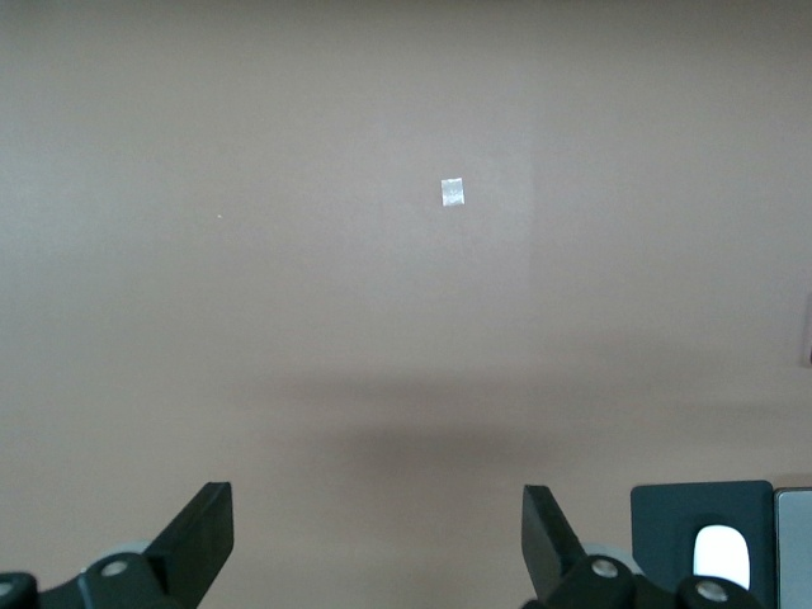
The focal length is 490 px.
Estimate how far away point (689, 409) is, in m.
0.57
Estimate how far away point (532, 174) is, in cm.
55.5
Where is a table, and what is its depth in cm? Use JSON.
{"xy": [377, 520], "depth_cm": 60.2}
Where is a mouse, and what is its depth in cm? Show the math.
Location: (718, 558)
Edge pixels: (694, 556), (747, 556)
Size in the image = 747 - 694 = 53 px
Actual size: about 5.7 cm
Depth = focal length * actual size / size in the image = 490 * 5.7 / 53 = 52.7 cm
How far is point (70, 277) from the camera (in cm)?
60.3
